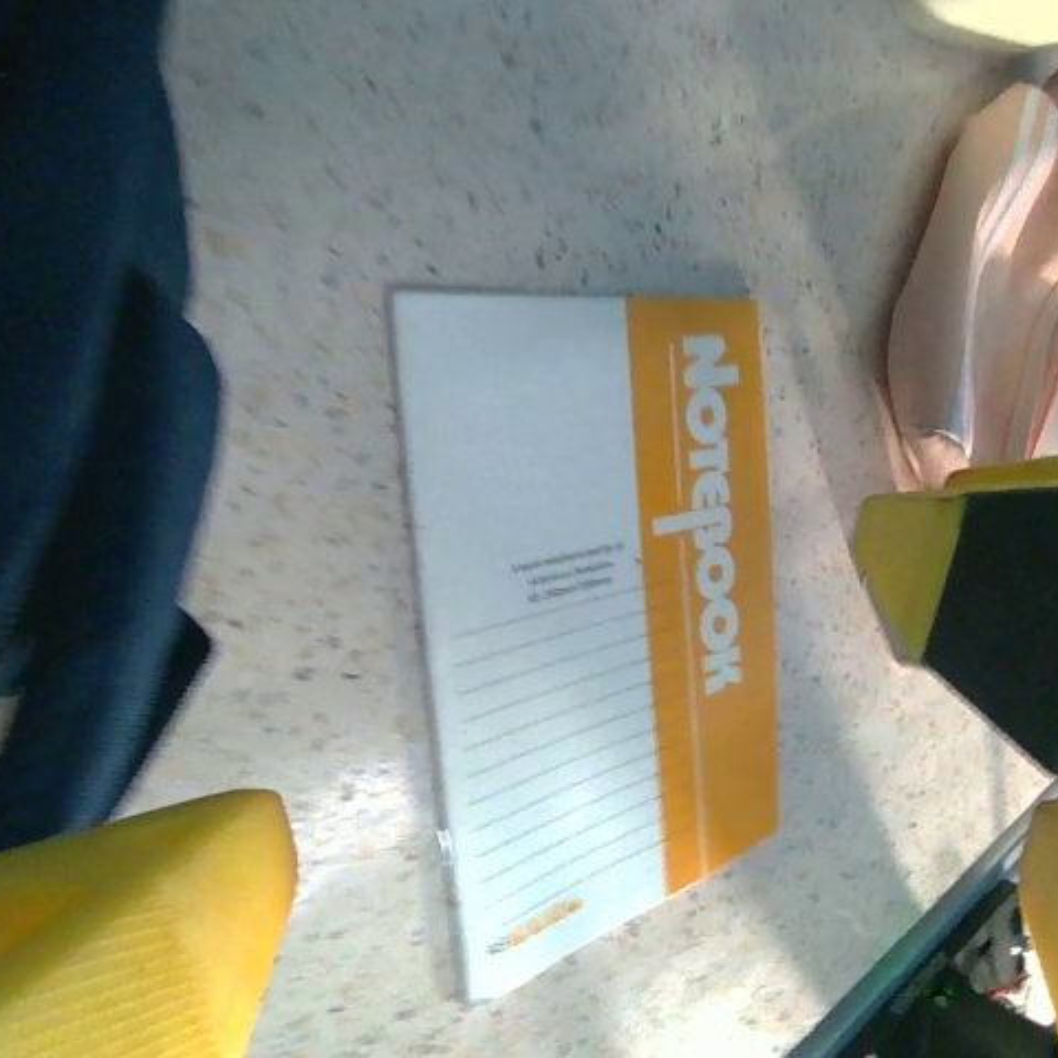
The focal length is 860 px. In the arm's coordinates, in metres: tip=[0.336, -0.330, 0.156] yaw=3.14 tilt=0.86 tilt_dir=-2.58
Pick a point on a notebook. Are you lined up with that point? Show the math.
Notebook: at (589, 629)
Going straight down, the gripper lands at: (230, 652)
Offset right in the picture ~ 0.104 m
Offset up in the picture ~ -0.007 m, ignoring height (the point only appears above the landing spot because of the viewpoint)
Picture right, in the arm's axes = (cos(yaw), sin(yaw)) = (cos(3.14), sin(3.14)) = (-1.000, 0.002)
Picture up, in the arm's axes = (-sin(yaw), cos(yaw)) = (-0.002, -1.000)
Move = offset right * picture right + offset up * picture up = 0.104 * (-1.000, 0.002) + (-0.007) * (-0.002, -1.000) = (-0.104, 0.007) m
New position = tip + move = (0.336, -0.330) + (-0.104, 0.007) = (0.232, -0.323) m
Distance to move = sqrt((-0.104)**2 + 0.007**2) = 0.104 m
Lined up (within 0.02 m)? 0.104 >= 0.02, so no
